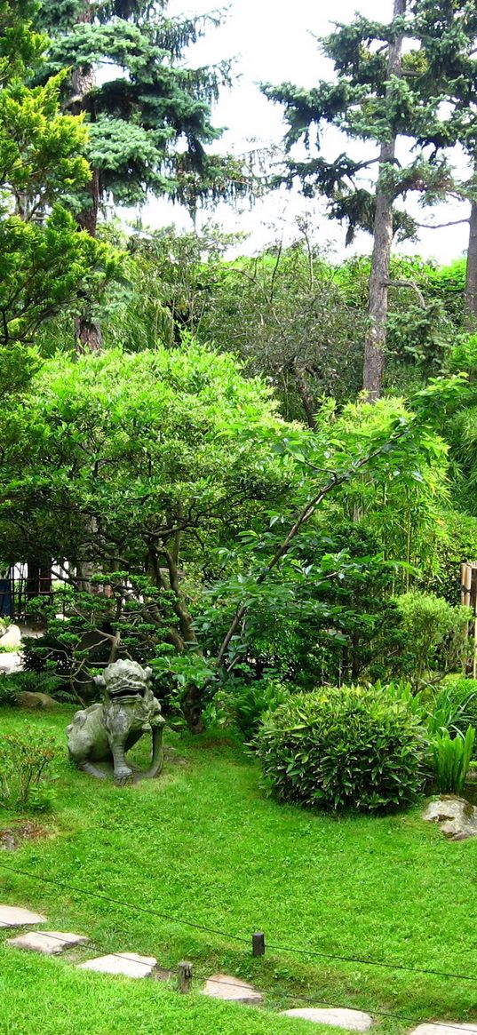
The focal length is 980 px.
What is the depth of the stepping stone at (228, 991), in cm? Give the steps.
Edge pixels: (204, 984), (262, 996)
Physical size ≈ 29.0 cm
Size in the image = sqrt((262 - 204)^2 + (996 - 984)^2) = 59 px
Distance = focal length * physical size / size in the image = 980 * 29.0 / 59 = 481.7 cm
